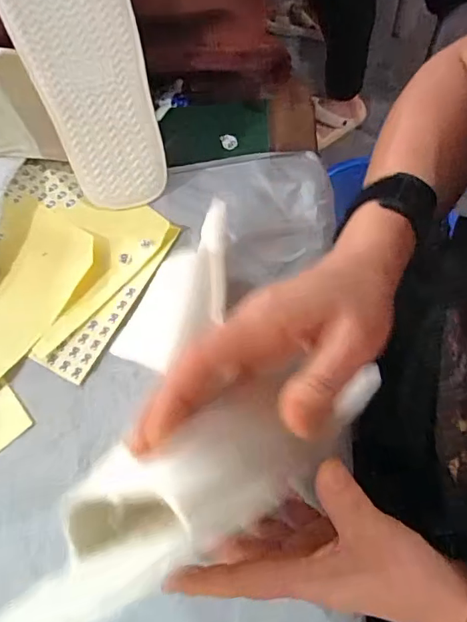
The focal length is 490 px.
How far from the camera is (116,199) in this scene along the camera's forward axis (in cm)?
49.9

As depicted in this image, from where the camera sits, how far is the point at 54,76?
456 millimetres

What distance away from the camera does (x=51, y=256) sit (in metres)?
0.497

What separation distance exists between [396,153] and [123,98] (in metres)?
0.264

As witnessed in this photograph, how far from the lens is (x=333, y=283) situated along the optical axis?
0.242 m

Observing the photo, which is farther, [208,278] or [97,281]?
[97,281]

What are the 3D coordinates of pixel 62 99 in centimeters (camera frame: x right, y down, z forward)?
(-15.0, -19.4, 46.2)

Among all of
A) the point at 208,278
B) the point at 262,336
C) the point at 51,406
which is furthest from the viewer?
the point at 51,406

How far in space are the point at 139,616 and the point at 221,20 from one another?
523mm

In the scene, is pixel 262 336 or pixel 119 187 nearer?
pixel 262 336

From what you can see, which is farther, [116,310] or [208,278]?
[116,310]

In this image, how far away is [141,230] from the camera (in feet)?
1.612

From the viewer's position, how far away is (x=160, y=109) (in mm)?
539

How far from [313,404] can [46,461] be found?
29.7cm

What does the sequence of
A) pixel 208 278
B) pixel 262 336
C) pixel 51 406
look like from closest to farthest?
pixel 262 336, pixel 208 278, pixel 51 406

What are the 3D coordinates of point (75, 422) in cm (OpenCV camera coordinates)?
(-13.0, 9.3, 44.3)

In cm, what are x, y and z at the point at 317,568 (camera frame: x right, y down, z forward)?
(4.7, 13.7, 26.5)

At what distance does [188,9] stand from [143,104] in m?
0.103

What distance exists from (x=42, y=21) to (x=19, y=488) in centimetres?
39.8

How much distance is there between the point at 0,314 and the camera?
0.484 m

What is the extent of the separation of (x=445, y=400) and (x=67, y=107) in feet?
1.381

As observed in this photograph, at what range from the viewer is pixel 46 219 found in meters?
0.512

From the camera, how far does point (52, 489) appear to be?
1.401ft
